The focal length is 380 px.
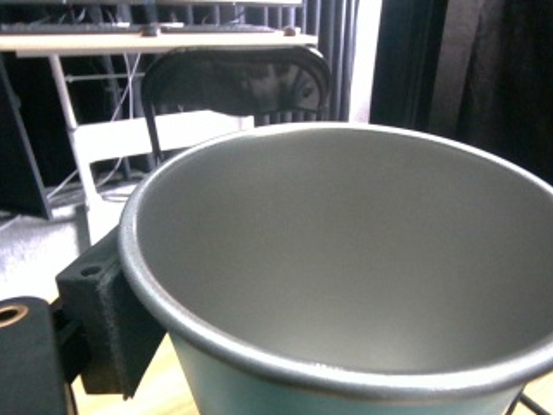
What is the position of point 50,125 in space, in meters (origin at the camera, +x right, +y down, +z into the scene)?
(-1.020, -0.373, 1.781)

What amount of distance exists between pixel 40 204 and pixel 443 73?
1502 mm

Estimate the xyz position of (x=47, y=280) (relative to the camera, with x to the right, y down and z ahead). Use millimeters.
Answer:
(-787, 254, 1355)

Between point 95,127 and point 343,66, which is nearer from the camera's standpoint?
point 95,127

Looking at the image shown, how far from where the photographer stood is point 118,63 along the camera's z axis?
164.4cm

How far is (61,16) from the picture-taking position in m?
1.456

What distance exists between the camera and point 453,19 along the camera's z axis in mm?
1164

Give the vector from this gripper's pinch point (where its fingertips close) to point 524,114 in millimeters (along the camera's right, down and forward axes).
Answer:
(755, -296, 993)

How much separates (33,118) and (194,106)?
1.248 meters

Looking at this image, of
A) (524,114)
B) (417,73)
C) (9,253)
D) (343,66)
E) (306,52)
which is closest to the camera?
(306,52)

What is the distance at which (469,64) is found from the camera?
4.082 feet

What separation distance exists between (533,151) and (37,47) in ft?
4.866

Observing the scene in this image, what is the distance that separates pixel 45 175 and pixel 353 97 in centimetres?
166.9

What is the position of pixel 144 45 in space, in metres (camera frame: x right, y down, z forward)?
(-0.401, -0.494, 1.177)

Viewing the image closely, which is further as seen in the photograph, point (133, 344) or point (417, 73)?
point (417, 73)

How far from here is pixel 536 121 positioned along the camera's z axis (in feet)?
3.531

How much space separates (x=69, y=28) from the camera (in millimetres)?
1199

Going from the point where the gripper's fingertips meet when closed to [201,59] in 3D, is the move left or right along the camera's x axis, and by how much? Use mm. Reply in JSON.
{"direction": "left", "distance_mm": 173}

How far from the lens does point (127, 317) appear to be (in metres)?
0.073

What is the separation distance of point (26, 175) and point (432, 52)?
1456 mm

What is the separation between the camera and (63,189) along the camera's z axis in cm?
193.1

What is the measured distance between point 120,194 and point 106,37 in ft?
2.777

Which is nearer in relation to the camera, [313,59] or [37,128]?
[313,59]

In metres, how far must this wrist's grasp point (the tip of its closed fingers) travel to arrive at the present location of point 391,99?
1.281

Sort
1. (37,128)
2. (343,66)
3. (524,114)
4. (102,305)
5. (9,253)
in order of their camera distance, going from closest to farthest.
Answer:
(102,305)
(524,114)
(9,253)
(37,128)
(343,66)

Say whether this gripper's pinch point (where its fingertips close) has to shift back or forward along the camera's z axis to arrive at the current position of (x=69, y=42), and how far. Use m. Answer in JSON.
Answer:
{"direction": "forward", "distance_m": 1.000}

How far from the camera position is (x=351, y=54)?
2066mm
